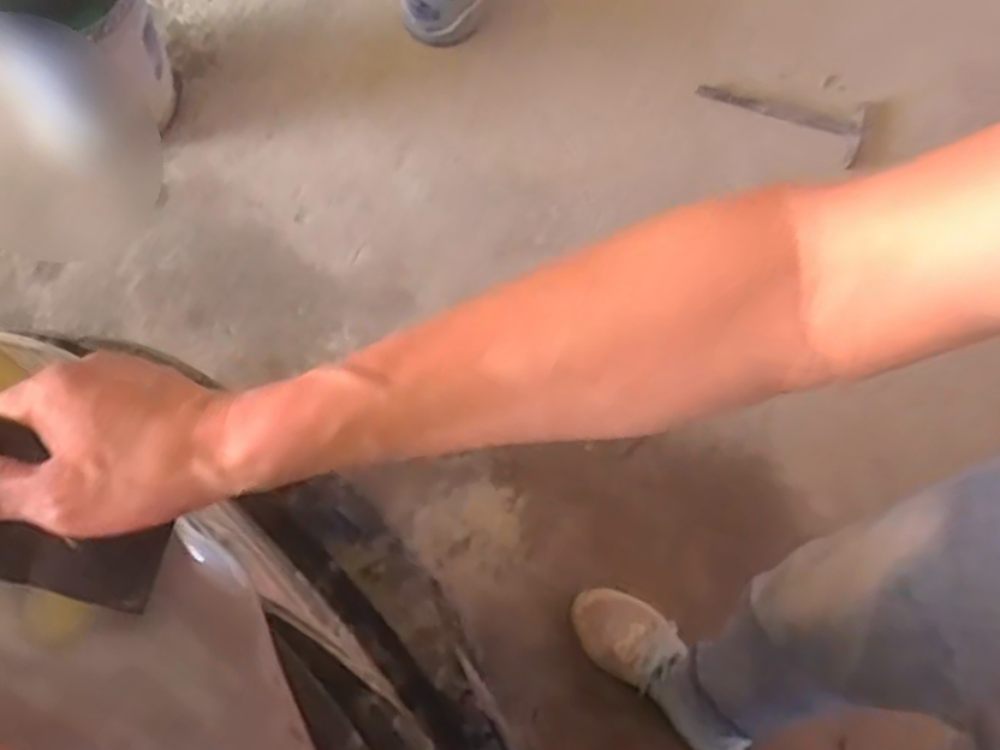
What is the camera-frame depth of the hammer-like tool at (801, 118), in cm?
174.7
